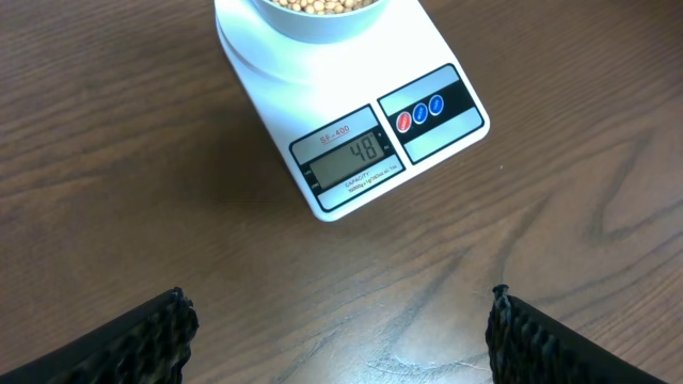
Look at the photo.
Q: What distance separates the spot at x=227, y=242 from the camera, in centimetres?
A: Approx. 24.9 centimetres
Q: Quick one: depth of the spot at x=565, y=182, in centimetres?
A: Approx. 27.6 centimetres
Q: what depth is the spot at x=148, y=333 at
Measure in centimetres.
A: Approx. 7.2 centimetres
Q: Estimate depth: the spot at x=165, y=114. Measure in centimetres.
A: Approx. 26.3 centimetres
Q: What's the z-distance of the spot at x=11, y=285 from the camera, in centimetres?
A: Approx. 23.3 centimetres
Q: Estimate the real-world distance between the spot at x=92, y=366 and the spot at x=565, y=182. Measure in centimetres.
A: Approx. 31.1 centimetres
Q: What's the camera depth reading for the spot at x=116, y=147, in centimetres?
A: Approx. 25.5 centimetres
